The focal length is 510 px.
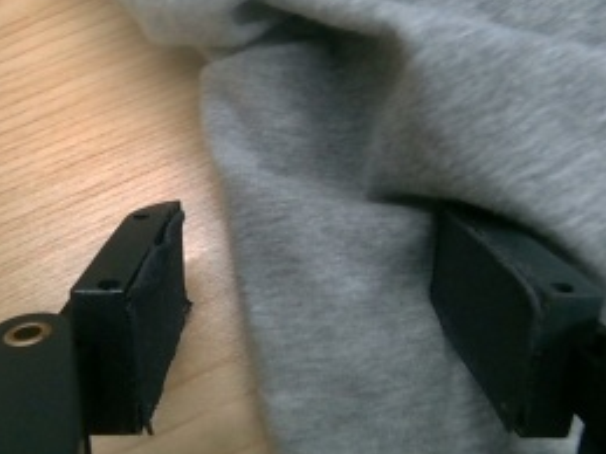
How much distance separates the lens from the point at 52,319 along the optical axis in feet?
0.21

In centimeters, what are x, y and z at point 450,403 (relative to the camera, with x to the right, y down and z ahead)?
(2.5, 3.0, 8.9)

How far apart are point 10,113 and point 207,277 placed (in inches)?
2.73

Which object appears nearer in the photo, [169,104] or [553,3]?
[553,3]

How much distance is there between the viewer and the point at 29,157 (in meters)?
0.12

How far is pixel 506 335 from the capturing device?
76mm

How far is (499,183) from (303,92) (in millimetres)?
41

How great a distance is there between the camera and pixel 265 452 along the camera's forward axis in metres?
0.10

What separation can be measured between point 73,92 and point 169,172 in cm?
3.5

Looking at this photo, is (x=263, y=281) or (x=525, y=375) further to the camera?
(x=263, y=281)

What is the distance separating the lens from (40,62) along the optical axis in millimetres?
128

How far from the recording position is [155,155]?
0.393 ft

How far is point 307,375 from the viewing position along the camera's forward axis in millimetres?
88

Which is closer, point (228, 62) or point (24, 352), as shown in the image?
point (24, 352)

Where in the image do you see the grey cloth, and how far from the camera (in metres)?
[492,85], 0.077 metres

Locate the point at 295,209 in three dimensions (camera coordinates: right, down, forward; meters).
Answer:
(-0.002, -0.003, 0.095)

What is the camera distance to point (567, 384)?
0.07 meters

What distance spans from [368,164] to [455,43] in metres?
0.03
